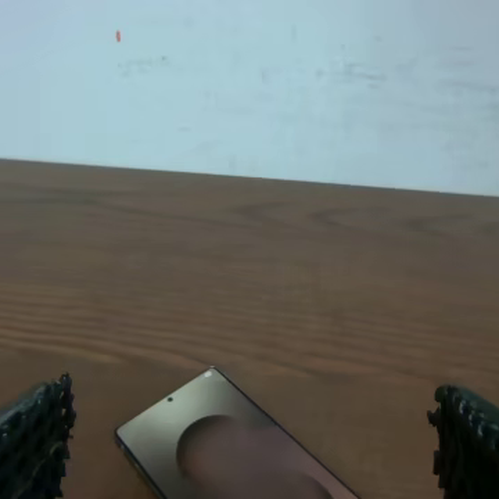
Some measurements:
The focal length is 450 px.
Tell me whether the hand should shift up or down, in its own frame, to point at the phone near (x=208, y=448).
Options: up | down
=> down
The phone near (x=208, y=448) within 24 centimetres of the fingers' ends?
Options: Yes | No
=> Yes
